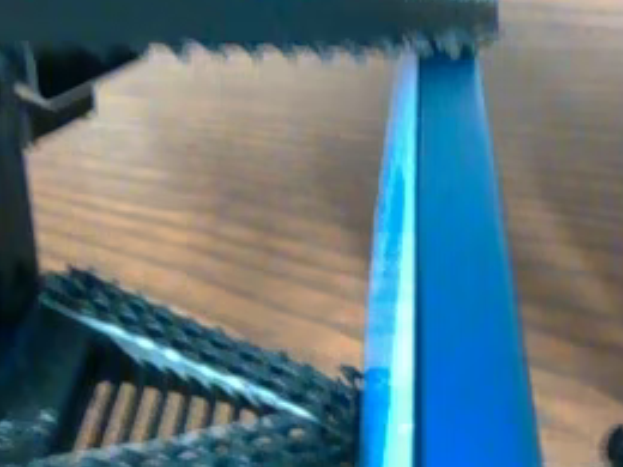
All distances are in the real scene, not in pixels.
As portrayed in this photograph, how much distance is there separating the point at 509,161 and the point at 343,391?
8.38 inches

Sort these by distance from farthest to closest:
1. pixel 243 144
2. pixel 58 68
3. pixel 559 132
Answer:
pixel 243 144 > pixel 559 132 > pixel 58 68

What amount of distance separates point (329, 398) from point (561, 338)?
6.49 inches

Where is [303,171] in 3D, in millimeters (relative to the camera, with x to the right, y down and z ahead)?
(-4, -30, 376)

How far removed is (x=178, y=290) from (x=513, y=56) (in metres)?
0.19

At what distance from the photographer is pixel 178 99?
17.30 inches

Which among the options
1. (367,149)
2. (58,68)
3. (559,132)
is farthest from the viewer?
(367,149)

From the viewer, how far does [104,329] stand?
6.10 inches

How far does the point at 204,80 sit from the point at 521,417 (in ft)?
1.29

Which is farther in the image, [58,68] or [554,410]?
[554,410]

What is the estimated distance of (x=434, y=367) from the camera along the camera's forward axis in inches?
2.81

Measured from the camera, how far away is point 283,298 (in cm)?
34.0

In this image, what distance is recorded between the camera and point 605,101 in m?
0.33

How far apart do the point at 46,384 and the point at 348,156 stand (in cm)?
24.5

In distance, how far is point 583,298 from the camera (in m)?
0.29

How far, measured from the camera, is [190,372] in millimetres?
149

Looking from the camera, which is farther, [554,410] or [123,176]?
[123,176]

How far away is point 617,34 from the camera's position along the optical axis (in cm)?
35.0

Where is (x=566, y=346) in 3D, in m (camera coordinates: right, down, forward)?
(0.094, 0.041, 0.281)

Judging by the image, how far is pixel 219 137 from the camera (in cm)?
41.1

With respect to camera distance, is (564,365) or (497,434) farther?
(564,365)

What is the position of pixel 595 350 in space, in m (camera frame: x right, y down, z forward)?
(0.102, 0.042, 0.276)

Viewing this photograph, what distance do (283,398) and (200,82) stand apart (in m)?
0.32
